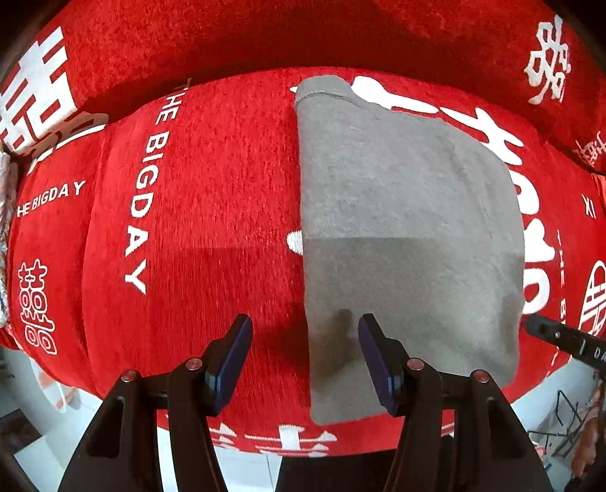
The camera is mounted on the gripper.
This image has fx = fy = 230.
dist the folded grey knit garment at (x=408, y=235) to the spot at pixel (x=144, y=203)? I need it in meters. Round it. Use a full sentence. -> A straight line from the folded grey knit garment at (x=408, y=235) to the spot at pixel (x=144, y=203) would be 0.28 meters long.
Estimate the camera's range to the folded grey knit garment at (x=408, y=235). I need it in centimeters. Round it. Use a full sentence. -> The distance from the camera to the folded grey knit garment at (x=408, y=235) is 16 centimeters.
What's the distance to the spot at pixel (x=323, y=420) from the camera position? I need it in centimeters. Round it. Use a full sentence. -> The spot at pixel (x=323, y=420) sits 16 centimeters from the camera.
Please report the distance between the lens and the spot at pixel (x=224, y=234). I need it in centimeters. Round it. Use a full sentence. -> The spot at pixel (x=224, y=234) is at a depth of 21 centimeters.
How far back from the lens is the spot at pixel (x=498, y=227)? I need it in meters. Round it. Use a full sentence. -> The z-distance from the camera to the spot at pixel (x=498, y=227) is 0.16 meters.
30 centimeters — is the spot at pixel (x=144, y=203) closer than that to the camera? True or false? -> True
